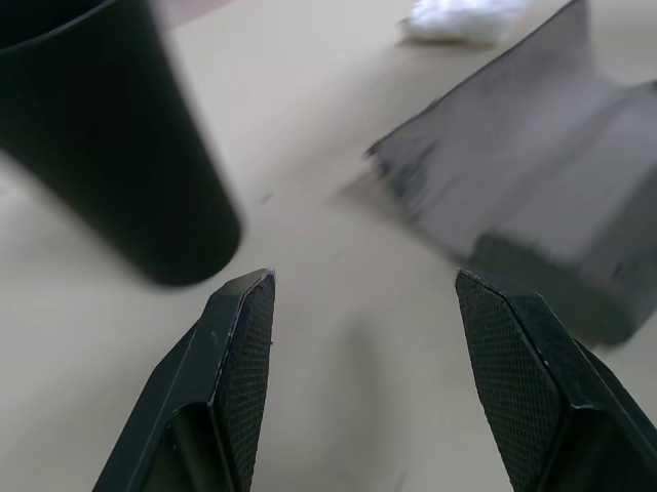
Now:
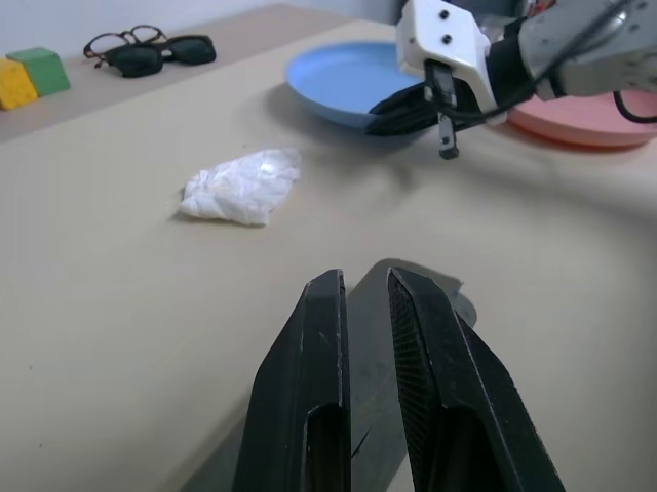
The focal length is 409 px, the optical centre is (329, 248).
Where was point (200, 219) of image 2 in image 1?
[432, 42]
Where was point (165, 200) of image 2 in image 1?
[390, 29]
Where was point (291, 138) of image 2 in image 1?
out of view
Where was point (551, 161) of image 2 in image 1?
out of view
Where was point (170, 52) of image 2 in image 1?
out of view
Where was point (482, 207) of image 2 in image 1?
out of view
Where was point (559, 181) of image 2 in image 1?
out of view
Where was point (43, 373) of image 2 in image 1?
[318, 159]
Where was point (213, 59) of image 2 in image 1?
out of view
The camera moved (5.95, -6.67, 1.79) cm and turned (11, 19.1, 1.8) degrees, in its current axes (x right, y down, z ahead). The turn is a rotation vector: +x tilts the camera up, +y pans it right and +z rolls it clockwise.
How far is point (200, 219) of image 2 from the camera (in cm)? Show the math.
Same point in image 1: (432, 42)
Lens distortion: small
Without the rotation = (432, 42) rotated by (-11, -19.1, -1.8) degrees = (286, 136)
Shift in x = 286 − 200 = 86 px
Pixels from centre = 286 − 329 = -43 px
Depth = (focal length × move right − pixels from centre × move ahead) ÷ shift = (409 × 5.95 − (-43) × 1.79) ÷ 86 = (2433.55 − (-76.97)) ÷ 86 = 2510.52 ÷ 86 = 29.2 cm
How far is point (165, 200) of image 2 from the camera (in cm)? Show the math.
Same point in image 1: (390, 29)
Lens distortion: small
Without the rotation = (390, 29) rotated by (-11, -19.1, -1.8) degrees = (247, 121)
Shift in x = 247 − 165 = 82 px
Pixels from centre = 247 − 329 = -82 px
Depth = (focal length × move right − pixels from centre × move ahead) ÷ shift = (409 × 5.95 − (-82) × 1.79) ÷ 82 = (2433.55 − (-146.78)) ÷ 82 = 2580.33 ÷ 82 = 31.5 cm
